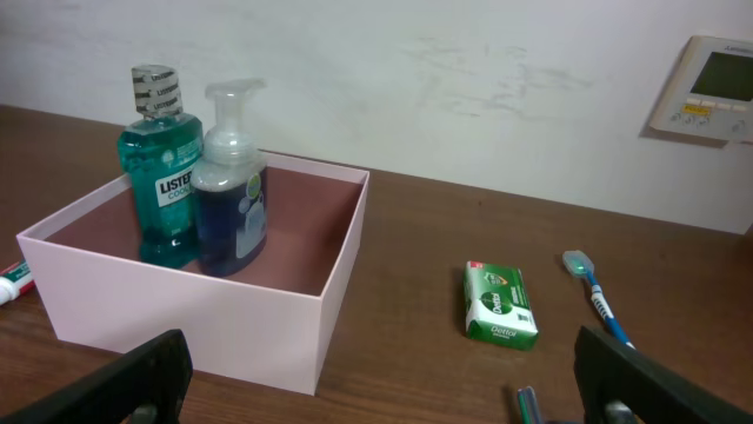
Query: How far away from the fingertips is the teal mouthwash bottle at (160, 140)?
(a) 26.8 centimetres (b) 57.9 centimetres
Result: a
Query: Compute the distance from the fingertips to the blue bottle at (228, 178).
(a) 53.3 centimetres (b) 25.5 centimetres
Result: b
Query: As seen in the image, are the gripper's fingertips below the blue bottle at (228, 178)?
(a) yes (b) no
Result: a
